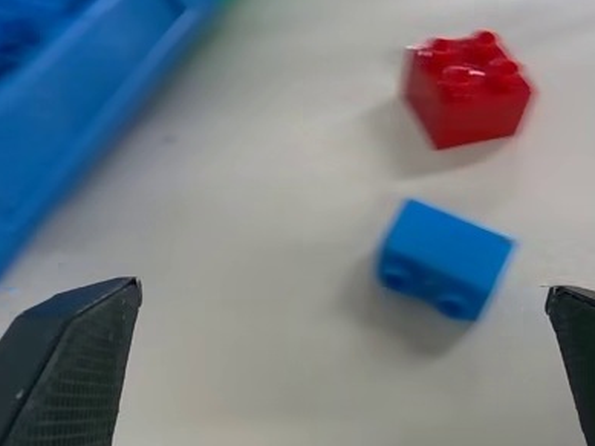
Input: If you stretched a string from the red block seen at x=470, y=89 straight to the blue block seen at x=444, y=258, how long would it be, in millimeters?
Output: about 64 mm
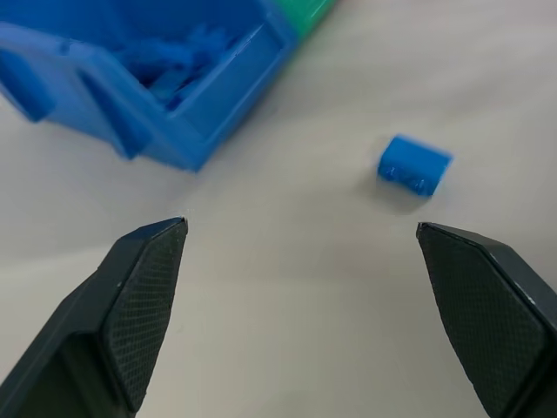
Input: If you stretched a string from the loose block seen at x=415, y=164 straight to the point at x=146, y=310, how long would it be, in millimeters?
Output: about 151 mm
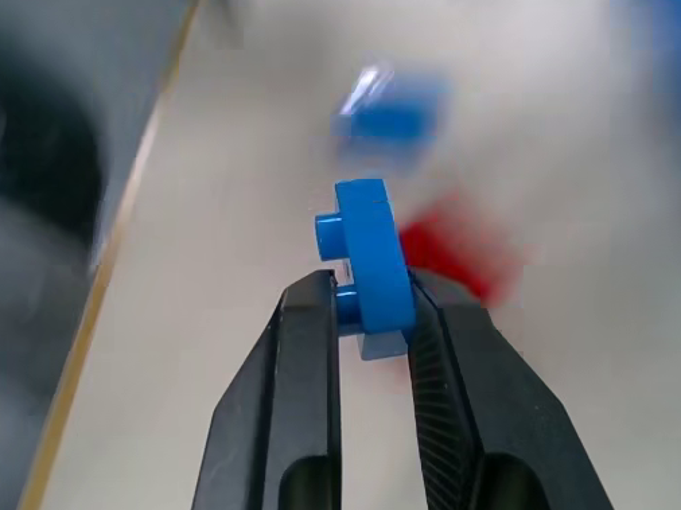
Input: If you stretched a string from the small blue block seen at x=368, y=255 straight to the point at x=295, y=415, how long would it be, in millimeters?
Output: about 37 mm
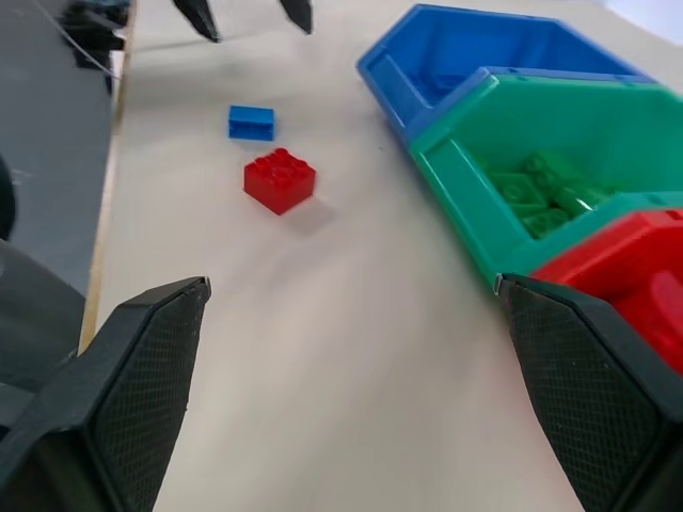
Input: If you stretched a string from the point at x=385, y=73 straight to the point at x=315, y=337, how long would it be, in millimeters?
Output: about 215 mm
